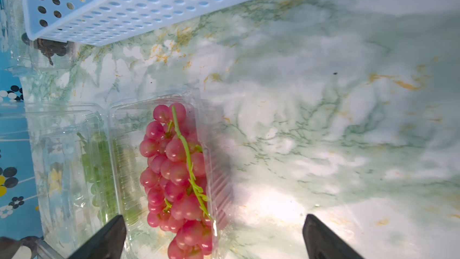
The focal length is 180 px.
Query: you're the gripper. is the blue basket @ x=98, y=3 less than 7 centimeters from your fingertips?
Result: No.
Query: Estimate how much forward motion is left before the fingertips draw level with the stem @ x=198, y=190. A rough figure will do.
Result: Approx. 0.05 meters.
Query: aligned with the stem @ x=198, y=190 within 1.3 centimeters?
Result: No.
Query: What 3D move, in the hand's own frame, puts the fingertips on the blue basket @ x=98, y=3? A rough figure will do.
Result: Left 0.09 meters, then up 0.10 meters, then forward 0.11 meters.
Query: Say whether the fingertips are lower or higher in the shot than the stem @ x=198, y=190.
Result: Lower.
